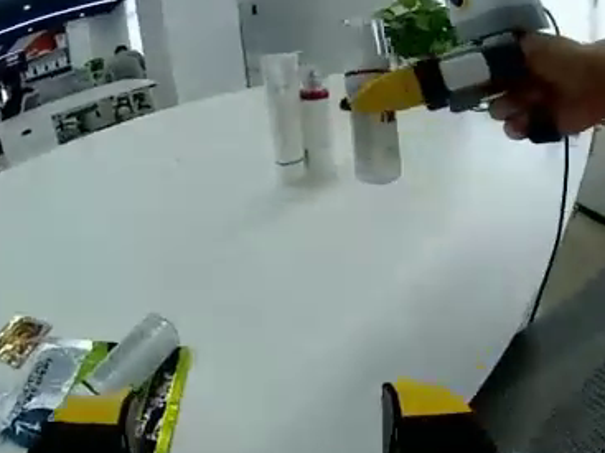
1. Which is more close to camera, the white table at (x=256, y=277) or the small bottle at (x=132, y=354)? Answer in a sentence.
I'd say the small bottle.
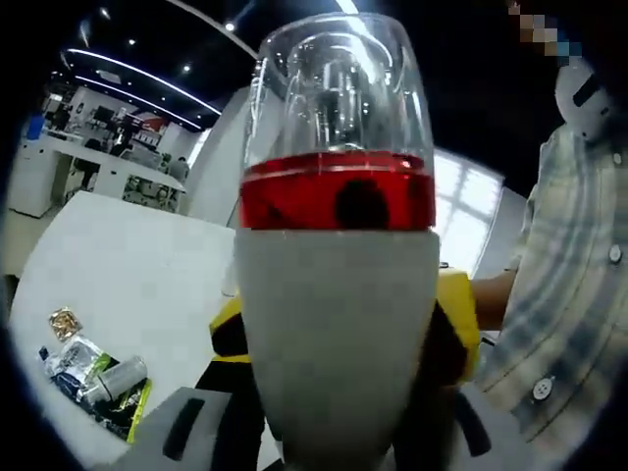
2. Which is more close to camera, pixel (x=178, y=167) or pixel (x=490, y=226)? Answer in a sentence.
I'd say pixel (x=490, y=226).
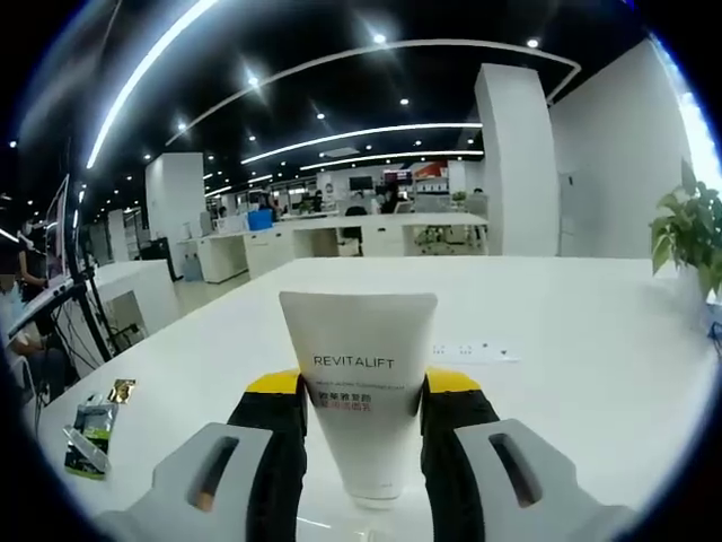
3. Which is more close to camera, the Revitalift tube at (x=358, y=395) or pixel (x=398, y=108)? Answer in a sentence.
I'd say the Revitalift tube at (x=358, y=395).
